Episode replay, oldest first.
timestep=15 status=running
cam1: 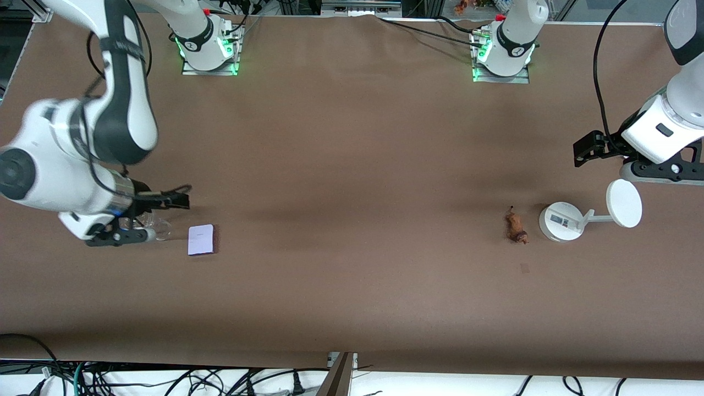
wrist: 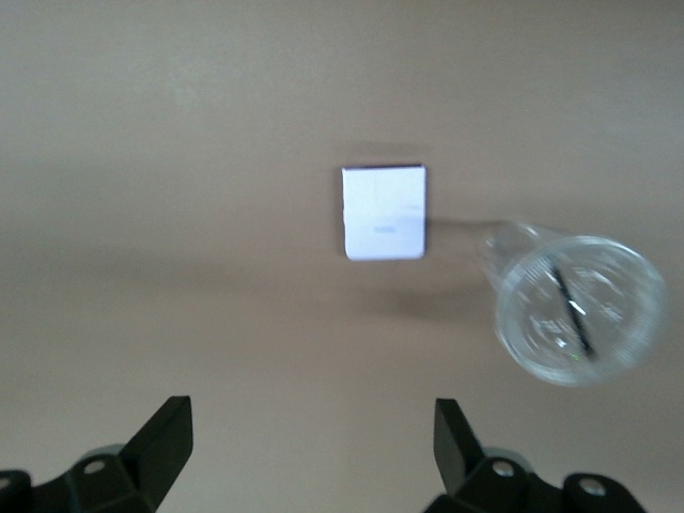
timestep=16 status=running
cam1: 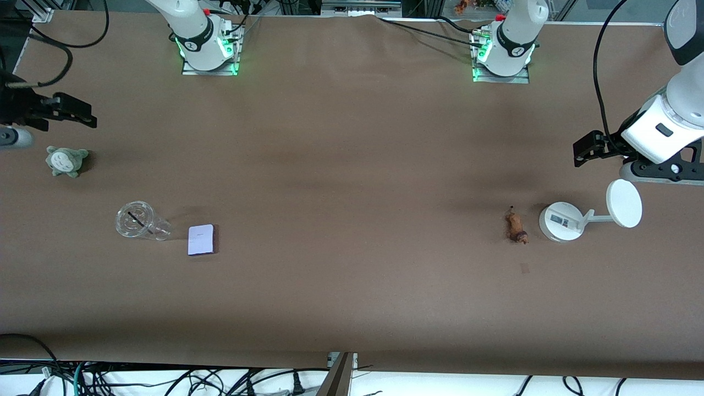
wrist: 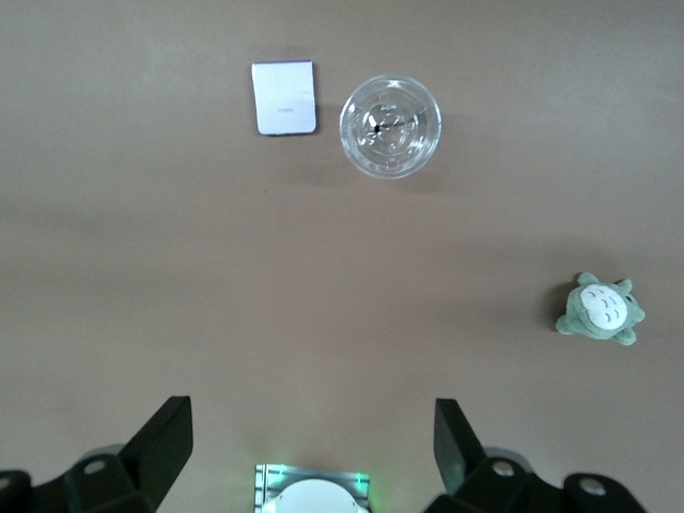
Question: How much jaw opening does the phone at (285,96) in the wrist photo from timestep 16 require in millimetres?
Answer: The true width of the phone at (285,96) in the wrist photo from timestep 16 is 78 mm.

